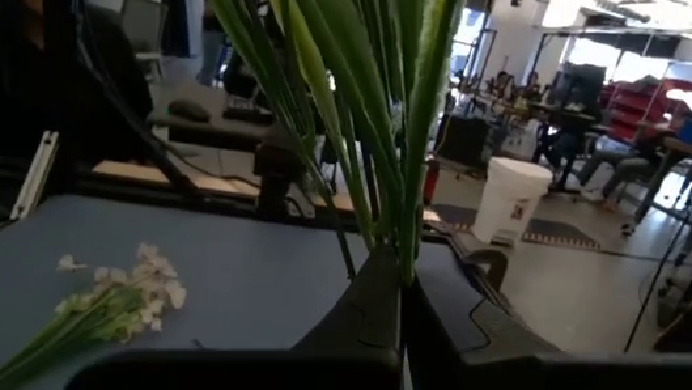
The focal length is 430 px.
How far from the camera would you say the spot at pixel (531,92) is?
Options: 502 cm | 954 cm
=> 502 cm
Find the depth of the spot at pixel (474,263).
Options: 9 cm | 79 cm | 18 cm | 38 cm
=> 79 cm
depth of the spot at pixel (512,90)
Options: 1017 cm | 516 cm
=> 516 cm
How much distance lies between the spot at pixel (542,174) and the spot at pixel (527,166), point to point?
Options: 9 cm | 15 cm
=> 15 cm
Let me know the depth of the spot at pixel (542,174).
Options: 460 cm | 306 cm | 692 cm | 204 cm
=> 306 cm
